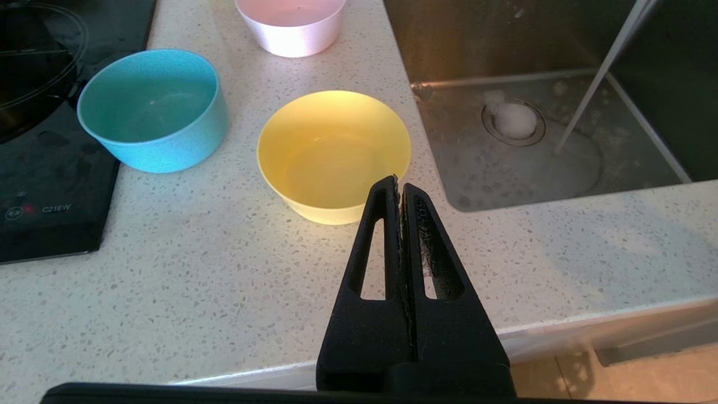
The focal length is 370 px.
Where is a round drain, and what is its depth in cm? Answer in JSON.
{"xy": [487, 118], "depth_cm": 63.3}
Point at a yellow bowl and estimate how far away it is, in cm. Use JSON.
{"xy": [335, 145], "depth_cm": 34.0}
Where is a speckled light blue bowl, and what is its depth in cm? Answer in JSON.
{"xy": [150, 104], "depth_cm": 36.1}
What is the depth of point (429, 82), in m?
0.68
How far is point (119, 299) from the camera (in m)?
0.27
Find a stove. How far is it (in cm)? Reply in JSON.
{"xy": [65, 37], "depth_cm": 41.8}
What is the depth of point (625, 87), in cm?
67.4
